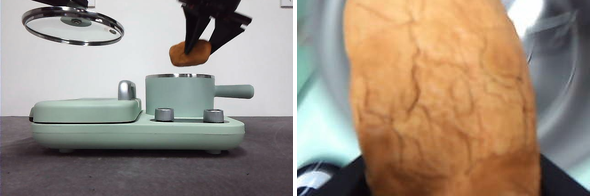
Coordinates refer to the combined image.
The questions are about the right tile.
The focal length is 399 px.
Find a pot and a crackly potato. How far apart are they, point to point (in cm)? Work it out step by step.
Pot: pixel (584, 31), depth ≈ 20.6 cm
Crackly potato: pixel (445, 113), depth ≈ 9.4 cm
Gap in the image plane ≈ 7.6 cm
Depth gap = 20.6 - 9.4 = 11.2 cm
Straight-line distance = sqrt(gap in the image plane^2 + depth gap^2) = sqrt(7.6^2 + 11.2^2) = 13.5 cm
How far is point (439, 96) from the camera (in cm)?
9.6
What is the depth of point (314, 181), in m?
0.224
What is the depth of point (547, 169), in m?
0.104
